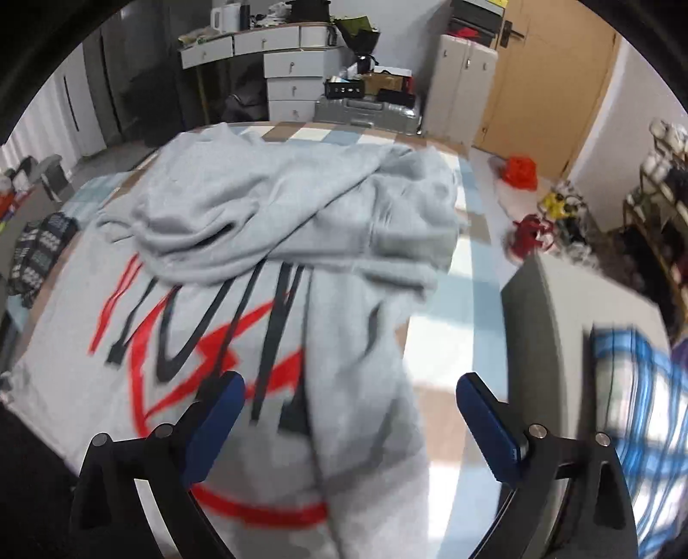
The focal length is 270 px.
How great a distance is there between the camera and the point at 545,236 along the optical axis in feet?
2.760

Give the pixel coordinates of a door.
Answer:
(551, 86)

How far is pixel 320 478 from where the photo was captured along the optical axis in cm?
16.3

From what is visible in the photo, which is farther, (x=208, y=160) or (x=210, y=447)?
(x=208, y=160)

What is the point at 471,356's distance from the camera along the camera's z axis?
0.235 metres

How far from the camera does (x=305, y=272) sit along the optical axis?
0.263 metres

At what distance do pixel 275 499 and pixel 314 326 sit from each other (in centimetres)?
15.1

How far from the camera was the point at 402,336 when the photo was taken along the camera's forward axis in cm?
24.3

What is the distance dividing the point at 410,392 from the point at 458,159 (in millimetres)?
468

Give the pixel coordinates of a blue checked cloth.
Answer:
(624, 409)

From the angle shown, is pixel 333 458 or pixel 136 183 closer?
pixel 333 458

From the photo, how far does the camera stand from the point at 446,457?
0.184 meters

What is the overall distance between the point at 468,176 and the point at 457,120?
0.972 meters

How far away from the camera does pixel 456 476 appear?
0.570 feet

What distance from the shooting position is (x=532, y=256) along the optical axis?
0.261 meters

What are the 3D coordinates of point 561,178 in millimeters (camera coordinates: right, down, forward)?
(1568, -887, 1366)

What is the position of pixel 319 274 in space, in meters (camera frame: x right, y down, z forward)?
(-0.031, -0.022, 0.256)

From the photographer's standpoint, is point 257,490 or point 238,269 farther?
point 238,269

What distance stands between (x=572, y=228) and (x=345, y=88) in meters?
1.275

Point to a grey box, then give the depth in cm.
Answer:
(559, 310), 21.5 cm
